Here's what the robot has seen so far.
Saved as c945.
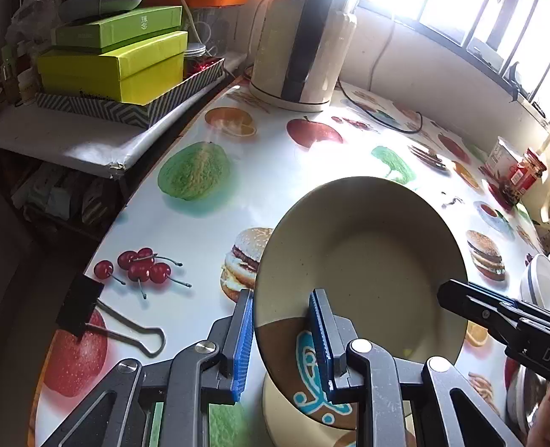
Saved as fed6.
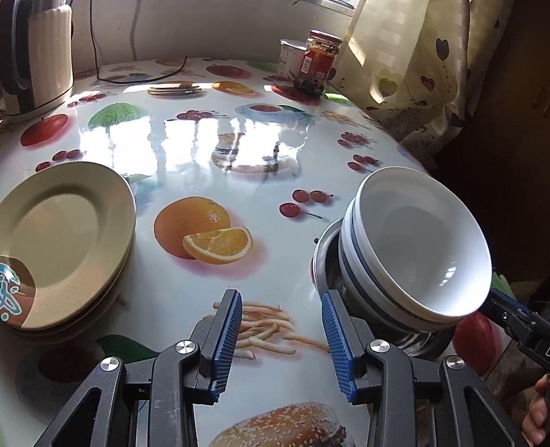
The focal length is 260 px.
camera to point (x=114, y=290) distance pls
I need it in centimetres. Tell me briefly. It's roughly 13.7 cm from the lens.
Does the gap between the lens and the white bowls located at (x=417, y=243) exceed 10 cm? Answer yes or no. Yes.
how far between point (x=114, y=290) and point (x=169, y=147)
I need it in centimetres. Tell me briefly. About 17.8 cm apart.
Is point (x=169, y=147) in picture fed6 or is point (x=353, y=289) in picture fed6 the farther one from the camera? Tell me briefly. I think point (x=169, y=147) in picture fed6.
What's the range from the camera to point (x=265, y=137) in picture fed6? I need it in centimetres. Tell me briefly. Point (x=265, y=137) in picture fed6 sits about 32.0 cm away.
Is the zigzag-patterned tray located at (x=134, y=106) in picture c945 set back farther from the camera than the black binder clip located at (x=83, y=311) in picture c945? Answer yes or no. Yes.
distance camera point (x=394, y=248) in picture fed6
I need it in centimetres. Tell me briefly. That's 17.4 cm.
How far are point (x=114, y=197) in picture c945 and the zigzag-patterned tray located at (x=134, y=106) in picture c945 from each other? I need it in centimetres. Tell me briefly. Around 27.5 cm, point to point.
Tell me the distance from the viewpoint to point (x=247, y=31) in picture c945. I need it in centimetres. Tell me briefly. Its depth is about 49.9 cm.
